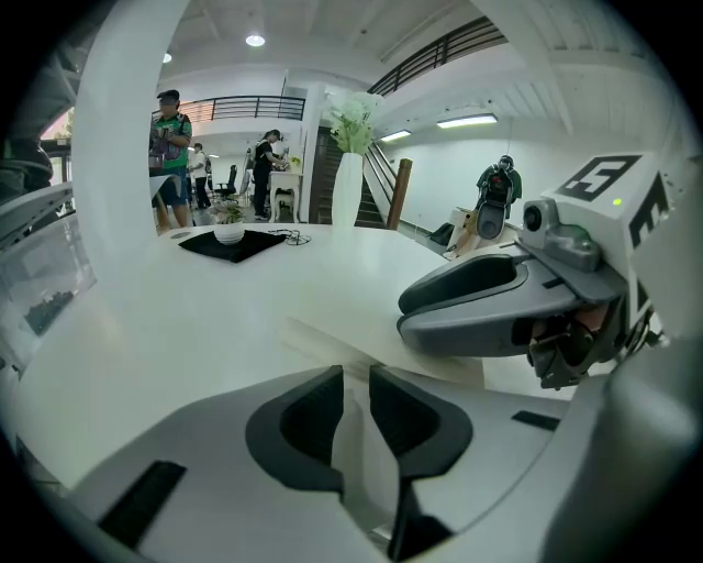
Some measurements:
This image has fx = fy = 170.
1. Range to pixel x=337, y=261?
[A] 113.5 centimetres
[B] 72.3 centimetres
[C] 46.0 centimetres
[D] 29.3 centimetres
[D] 29.3 centimetres
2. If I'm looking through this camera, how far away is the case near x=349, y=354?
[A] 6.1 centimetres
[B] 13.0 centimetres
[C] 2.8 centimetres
[B] 13.0 centimetres
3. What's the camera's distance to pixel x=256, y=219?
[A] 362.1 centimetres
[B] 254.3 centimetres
[B] 254.3 centimetres
